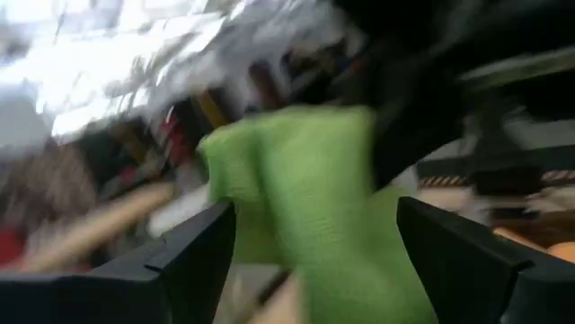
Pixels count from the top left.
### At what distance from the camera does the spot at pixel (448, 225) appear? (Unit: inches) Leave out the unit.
3

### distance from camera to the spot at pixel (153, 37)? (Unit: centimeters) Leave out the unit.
336

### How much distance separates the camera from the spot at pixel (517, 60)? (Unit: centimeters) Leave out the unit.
14

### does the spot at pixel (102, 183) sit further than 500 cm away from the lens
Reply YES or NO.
NO

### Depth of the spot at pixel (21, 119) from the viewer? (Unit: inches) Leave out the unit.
106

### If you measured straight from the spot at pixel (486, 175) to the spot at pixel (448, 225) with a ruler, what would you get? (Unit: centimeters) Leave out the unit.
44

